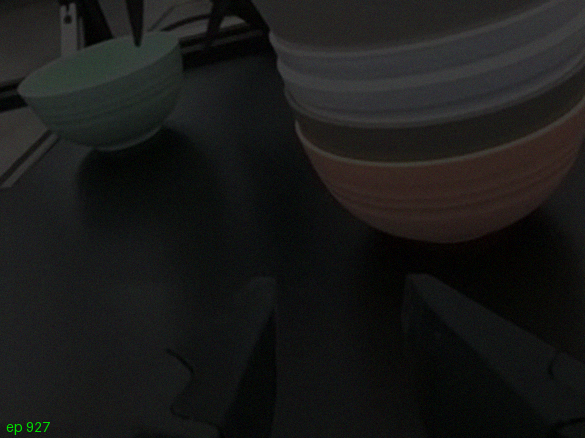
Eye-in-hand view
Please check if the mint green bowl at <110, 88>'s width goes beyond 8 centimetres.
yes
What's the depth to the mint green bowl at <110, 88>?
48.8 centimetres
